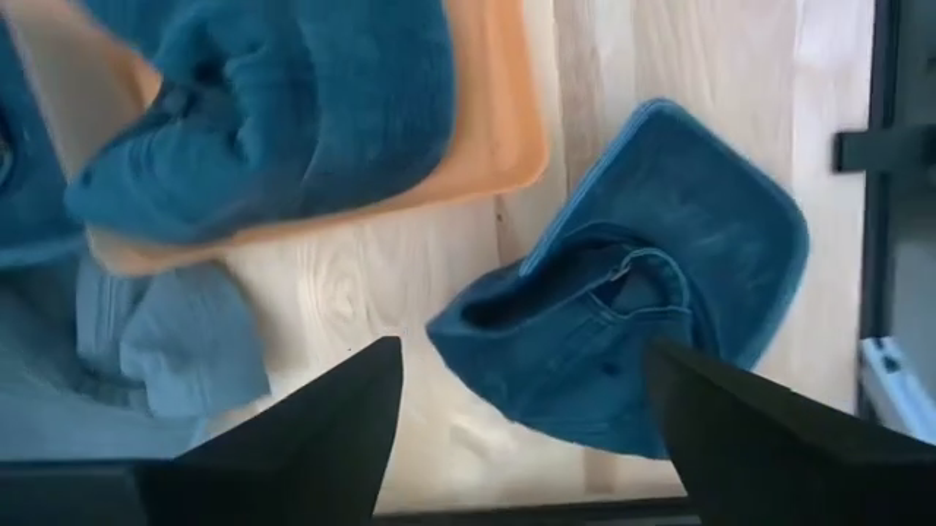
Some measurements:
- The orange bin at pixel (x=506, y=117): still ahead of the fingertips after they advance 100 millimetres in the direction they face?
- Yes.
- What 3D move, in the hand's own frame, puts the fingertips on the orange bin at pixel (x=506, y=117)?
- Right: 11 millimetres; up: 43 millimetres; forward: 211 millimetres.
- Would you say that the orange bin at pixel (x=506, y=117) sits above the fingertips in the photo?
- Yes.
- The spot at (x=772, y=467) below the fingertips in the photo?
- Yes.
